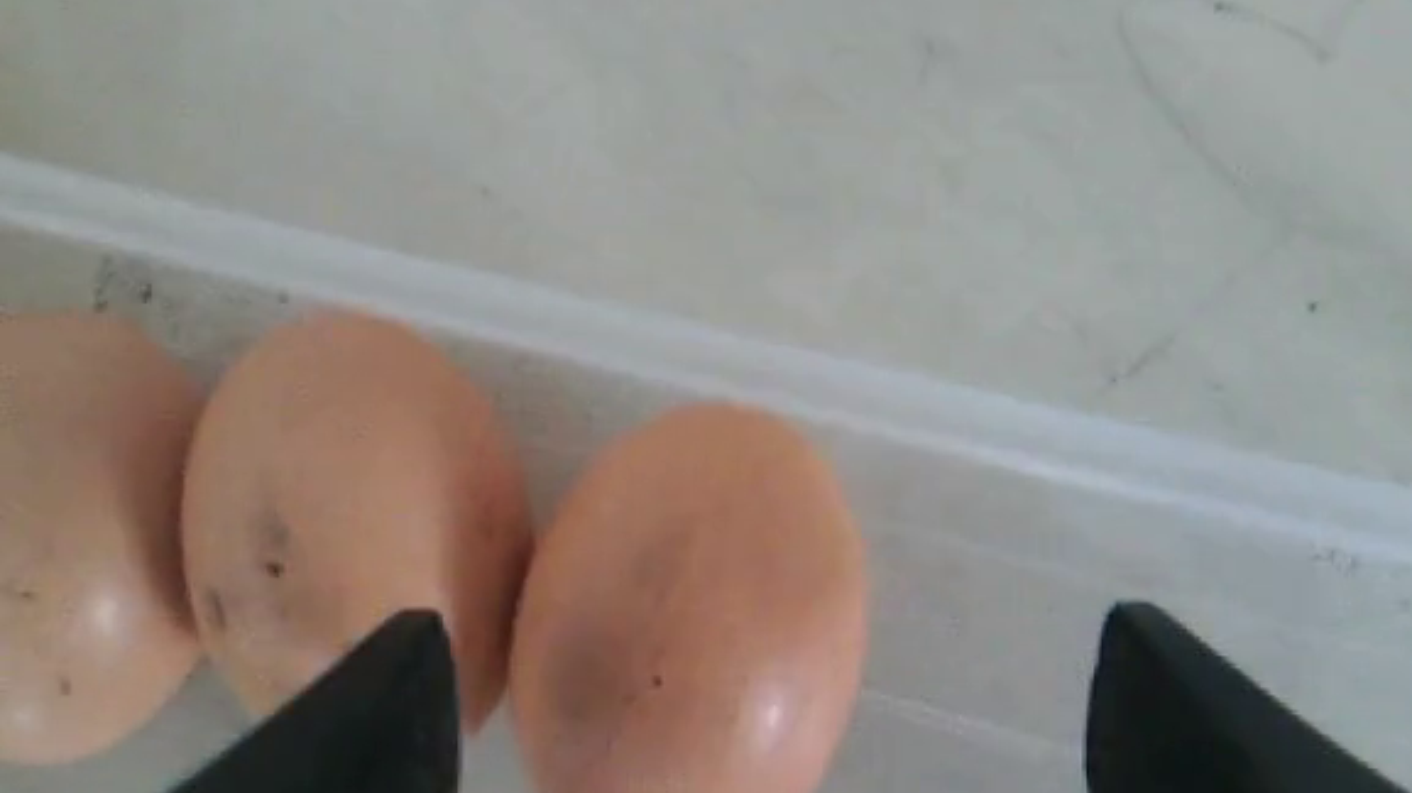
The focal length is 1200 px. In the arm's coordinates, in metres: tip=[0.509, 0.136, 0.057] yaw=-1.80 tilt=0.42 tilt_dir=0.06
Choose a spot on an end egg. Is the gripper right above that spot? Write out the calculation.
End egg: at (691, 644)
Where the gripper would land: (781, 675)
Offset right in the image ≈ -0.010 m
Offset up in the image ≈ 0.003 m
Image right, in the arm's axes = (cos(yaw), sin(yaw)) = (cos(-1.80), sin(-1.80)) = (-0.227, -0.974)
Image up, in the arm's axes = (-sin(yaw), cos(yaw)) = (0.974, -0.227)
Move = offset right × image right + offset up × image up = -0.010 × (-0.227, -0.974) + 0.003 × (0.974, -0.227) = (0.005, 0.009) m
Goal = tip + move = (0.509, 0.136) + (0.005, 0.009) = (0.514, 0.145) m
Length of the move = √(0.005² + 0.009²) = 0.010 m
Lined up (within 0.02 m)? 0.010 < 0.02, so yes
